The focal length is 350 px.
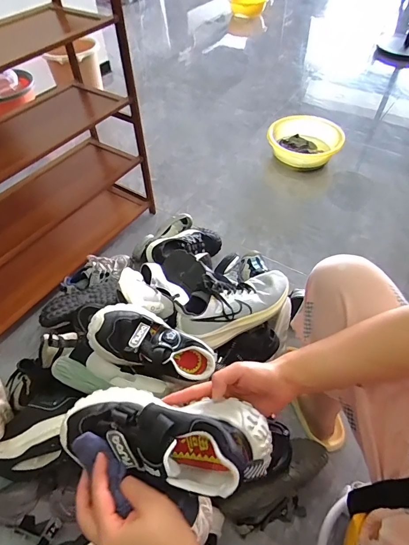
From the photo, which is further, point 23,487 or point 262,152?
point 262,152

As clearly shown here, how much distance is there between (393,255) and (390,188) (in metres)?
0.41

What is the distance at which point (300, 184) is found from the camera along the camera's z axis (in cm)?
131.5

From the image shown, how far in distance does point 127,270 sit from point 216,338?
0.907 ft

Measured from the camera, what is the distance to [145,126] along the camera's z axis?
4.922 feet

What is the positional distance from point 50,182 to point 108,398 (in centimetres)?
101.5

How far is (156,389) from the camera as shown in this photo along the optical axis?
1.880 feet

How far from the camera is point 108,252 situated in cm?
114.7

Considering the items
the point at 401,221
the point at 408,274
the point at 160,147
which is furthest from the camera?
the point at 160,147

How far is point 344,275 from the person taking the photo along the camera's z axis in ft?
1.56

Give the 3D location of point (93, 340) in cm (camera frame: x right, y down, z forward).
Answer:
(-18.1, 11.0, 56.6)

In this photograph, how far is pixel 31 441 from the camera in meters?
0.59

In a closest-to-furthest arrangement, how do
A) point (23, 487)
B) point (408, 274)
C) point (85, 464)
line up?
1. point (85, 464)
2. point (23, 487)
3. point (408, 274)

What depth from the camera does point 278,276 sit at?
0.77 metres

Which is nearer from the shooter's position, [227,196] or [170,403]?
[170,403]

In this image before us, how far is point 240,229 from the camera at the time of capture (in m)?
1.17

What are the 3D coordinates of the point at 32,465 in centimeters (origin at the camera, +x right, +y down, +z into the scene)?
(-30.4, 34.2, 61.5)

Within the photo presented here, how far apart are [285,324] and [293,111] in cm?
126.5

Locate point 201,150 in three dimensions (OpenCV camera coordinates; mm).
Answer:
(-13, -494, 1408)

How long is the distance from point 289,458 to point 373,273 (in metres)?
0.40

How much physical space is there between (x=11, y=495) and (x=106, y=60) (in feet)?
6.43

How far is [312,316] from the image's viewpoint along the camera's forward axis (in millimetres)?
518

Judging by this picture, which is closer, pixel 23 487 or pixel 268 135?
pixel 23 487
